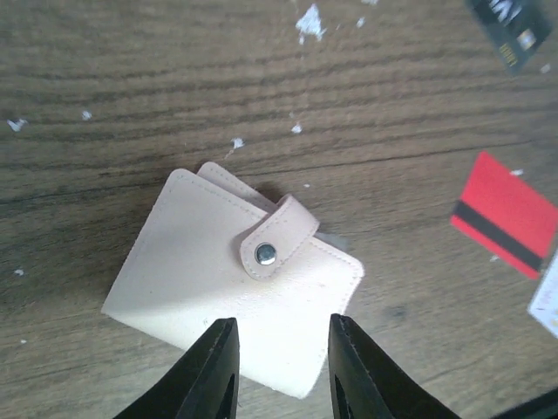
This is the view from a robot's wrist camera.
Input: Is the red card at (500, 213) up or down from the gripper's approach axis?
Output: Down.
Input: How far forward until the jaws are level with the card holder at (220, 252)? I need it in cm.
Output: 5.8 centimeters.
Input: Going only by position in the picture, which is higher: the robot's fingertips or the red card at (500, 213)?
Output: The red card at (500, 213).
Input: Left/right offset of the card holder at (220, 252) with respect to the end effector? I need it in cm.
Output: 2.8 centimeters to the left.
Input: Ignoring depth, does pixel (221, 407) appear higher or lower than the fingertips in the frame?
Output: Lower.
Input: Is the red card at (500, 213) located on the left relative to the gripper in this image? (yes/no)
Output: No.
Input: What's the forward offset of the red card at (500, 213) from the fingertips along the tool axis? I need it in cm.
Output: 13.3 centimeters.
